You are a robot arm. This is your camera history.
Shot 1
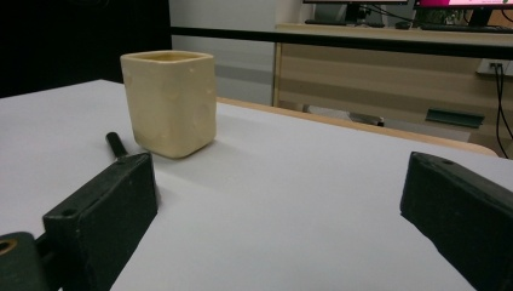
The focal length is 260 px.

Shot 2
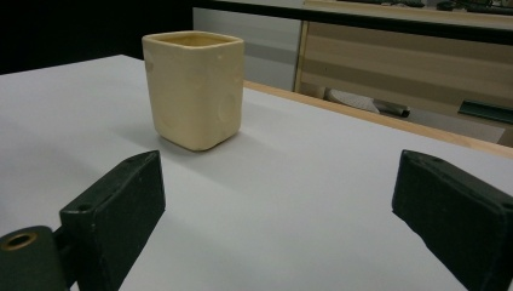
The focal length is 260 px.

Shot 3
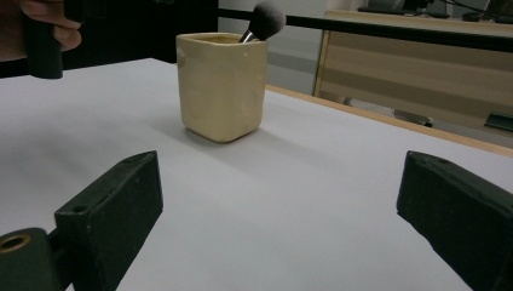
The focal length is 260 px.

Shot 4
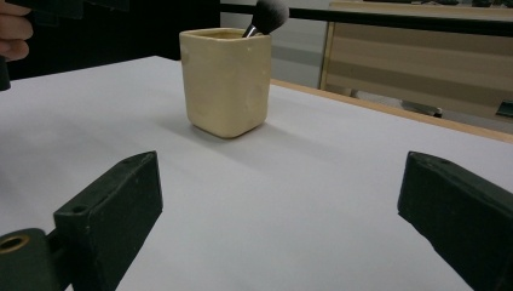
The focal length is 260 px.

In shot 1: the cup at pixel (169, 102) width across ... 10 centimeters.
